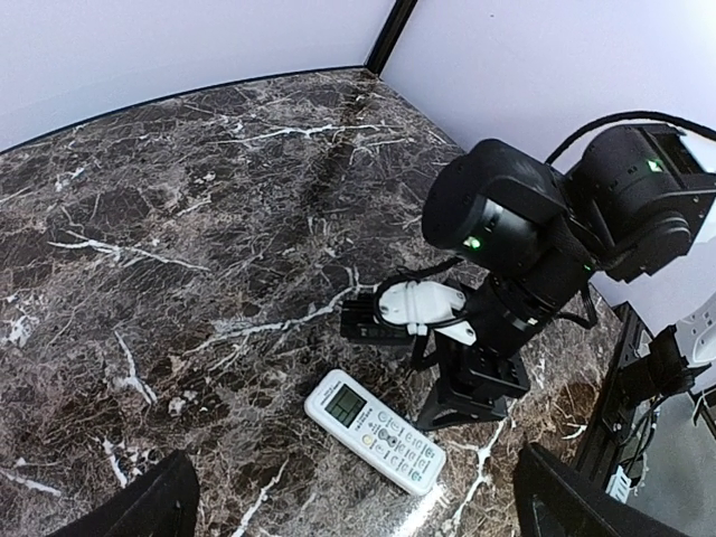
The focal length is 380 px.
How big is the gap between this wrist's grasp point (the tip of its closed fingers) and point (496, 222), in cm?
15.4

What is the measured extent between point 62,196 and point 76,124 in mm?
133

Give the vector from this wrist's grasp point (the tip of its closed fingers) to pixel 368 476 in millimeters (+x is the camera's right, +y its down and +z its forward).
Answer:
(15, 120, 202)

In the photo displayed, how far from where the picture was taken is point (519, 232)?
0.670 ft

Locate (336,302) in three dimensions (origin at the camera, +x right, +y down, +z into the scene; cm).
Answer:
(-1.2, 3.2, 38.2)

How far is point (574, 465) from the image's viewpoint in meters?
0.36

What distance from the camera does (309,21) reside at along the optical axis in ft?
1.88

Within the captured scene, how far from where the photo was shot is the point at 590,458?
37.9cm

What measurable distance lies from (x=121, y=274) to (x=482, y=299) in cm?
30.8

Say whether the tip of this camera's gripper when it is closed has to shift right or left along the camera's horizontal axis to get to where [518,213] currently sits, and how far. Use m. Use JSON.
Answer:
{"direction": "right", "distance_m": 0.091}

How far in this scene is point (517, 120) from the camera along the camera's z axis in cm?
64.4

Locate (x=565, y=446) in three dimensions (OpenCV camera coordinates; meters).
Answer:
(0.261, 0.212, 0.377)

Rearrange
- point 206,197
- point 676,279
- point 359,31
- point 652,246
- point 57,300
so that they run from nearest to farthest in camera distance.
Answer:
point 652,246 < point 57,300 < point 206,197 < point 676,279 < point 359,31

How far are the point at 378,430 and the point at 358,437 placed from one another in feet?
0.07

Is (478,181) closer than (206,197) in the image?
Yes

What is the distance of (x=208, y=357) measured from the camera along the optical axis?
30.5 centimetres

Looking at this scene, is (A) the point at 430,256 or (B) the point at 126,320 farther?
(A) the point at 430,256

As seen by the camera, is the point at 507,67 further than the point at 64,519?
Yes

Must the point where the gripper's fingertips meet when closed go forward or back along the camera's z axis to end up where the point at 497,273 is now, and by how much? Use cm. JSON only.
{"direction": "forward", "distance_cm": 14.1}

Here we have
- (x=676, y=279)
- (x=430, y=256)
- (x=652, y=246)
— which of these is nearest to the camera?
(x=652, y=246)

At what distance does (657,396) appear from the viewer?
1.449 ft

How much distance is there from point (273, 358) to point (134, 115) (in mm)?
367

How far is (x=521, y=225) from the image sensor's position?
0.20m

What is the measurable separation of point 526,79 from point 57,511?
0.86 meters

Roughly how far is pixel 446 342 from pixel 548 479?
7.84 inches

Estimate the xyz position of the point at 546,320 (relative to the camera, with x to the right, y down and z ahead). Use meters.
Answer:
(0.142, 0.036, 0.250)

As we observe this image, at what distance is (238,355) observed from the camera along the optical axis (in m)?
0.32
